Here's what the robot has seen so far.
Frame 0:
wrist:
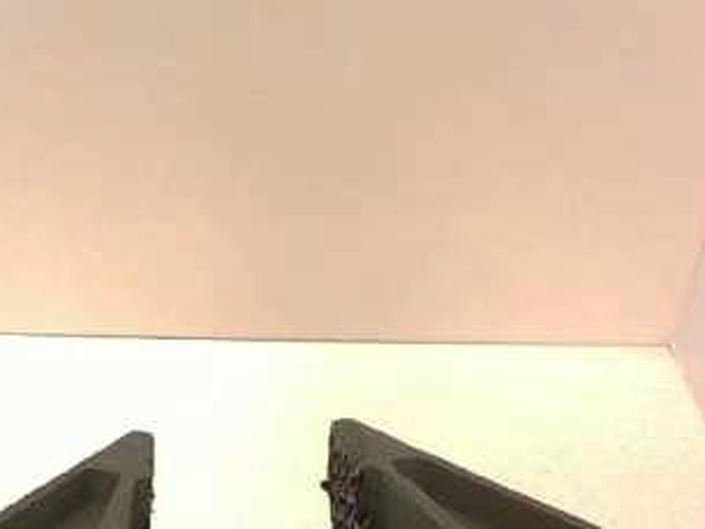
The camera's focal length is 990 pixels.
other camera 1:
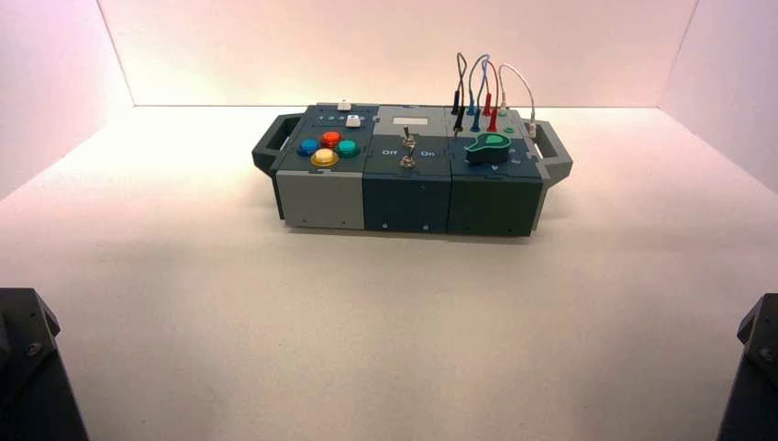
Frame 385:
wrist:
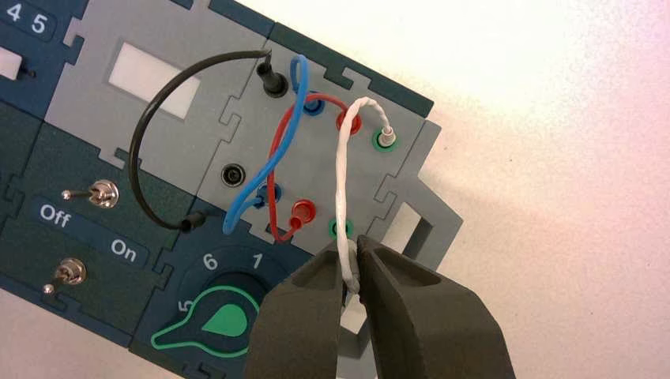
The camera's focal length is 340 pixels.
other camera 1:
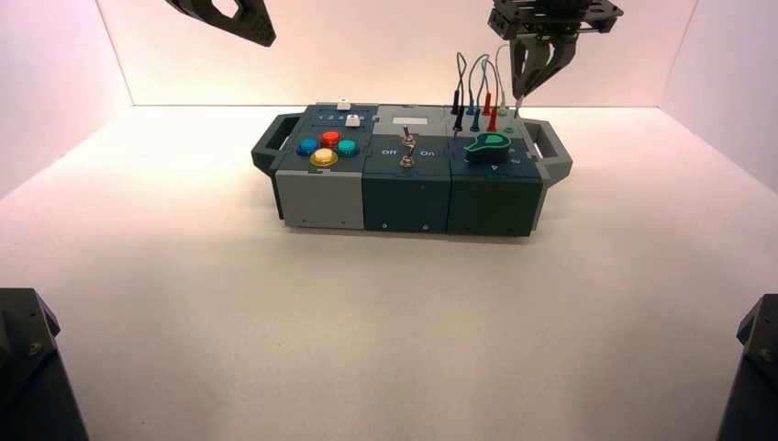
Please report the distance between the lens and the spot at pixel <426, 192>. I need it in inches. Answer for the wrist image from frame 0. 21.8 inches.
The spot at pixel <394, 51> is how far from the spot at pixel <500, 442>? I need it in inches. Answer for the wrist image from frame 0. 8.8 inches.
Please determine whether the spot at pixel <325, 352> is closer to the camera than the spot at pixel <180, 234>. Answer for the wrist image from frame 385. Yes.
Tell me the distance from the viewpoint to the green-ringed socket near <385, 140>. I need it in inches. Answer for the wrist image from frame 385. 7.2 inches.
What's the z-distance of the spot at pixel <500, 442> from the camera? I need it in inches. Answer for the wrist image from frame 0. 22.2 inches.
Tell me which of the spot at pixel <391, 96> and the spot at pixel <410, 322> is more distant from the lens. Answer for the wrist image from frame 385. The spot at pixel <391, 96>.
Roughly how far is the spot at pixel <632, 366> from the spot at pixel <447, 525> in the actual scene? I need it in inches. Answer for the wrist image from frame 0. 21.6 inches.
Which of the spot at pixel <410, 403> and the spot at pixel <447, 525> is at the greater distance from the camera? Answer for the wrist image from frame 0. The spot at pixel <410, 403>.
